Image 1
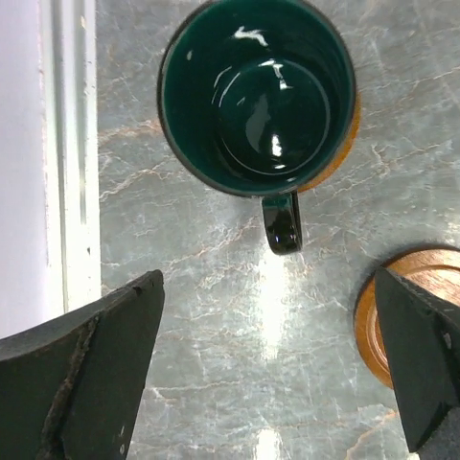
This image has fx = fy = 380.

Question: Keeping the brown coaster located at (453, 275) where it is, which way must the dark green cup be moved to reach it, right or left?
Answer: Right

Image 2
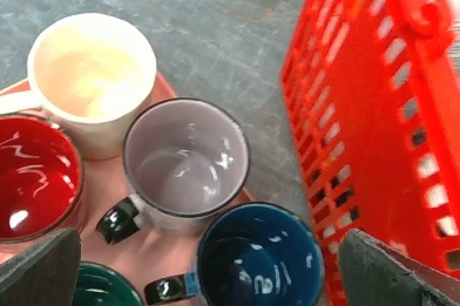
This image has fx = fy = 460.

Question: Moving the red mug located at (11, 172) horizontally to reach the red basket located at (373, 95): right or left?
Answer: Right

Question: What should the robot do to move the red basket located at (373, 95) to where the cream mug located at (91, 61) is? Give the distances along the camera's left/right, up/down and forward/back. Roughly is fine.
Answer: Left 19 cm, up 5 cm, forward 9 cm

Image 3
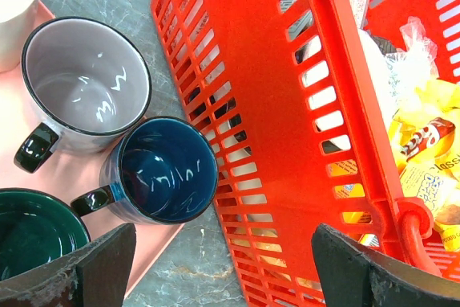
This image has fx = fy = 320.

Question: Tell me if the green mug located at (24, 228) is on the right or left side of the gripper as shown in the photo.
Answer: Left

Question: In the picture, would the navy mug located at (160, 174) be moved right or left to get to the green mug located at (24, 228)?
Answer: Left

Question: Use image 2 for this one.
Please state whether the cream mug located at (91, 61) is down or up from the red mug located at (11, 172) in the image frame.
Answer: Up

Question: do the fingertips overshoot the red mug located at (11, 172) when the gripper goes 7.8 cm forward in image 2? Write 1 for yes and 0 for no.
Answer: 0

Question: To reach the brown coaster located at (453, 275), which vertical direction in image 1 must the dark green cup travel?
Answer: Down

